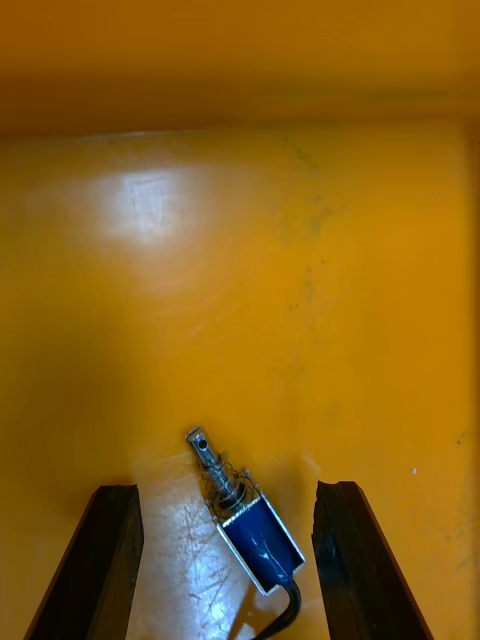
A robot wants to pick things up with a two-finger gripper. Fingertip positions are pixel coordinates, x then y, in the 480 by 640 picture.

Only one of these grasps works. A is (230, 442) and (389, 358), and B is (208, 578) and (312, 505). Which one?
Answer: B

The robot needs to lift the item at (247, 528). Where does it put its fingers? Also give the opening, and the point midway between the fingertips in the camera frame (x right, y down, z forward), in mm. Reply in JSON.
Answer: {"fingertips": [[197, 571], [308, 490]], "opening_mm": 39, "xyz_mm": [7, 64, 114]}

